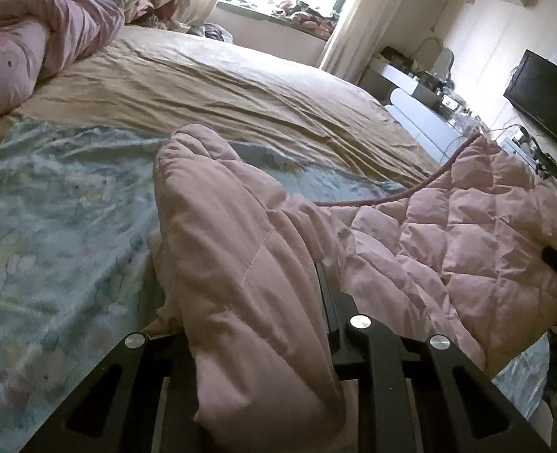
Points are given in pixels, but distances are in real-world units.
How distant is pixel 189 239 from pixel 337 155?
24.70 inches

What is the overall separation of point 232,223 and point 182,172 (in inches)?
1.24

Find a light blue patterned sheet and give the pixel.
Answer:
[44,210]

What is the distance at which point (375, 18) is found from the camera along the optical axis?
194.3 centimetres

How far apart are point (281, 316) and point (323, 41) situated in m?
2.967

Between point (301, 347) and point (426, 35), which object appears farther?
point (426, 35)

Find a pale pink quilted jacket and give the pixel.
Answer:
(449, 236)

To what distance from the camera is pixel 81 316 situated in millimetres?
200

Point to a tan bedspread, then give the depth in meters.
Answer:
[210,82], 0.725 meters

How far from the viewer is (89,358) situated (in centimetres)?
18.1

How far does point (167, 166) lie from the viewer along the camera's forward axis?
10.7cm

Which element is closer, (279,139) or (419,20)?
(279,139)

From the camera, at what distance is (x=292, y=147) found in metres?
0.596

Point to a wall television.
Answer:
[555, 104]

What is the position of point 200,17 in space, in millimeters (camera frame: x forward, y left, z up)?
(1710, 719, 1838)

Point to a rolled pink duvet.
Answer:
[23,53]

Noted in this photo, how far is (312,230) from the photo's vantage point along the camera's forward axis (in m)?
0.122

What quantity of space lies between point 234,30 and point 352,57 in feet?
4.144

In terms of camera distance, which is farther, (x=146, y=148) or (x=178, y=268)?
(x=146, y=148)

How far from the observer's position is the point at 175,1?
58.43 inches

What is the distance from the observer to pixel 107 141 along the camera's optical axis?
1.255 ft

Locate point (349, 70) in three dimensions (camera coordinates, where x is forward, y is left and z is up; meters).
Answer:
(2.413, -0.764, 1.686)
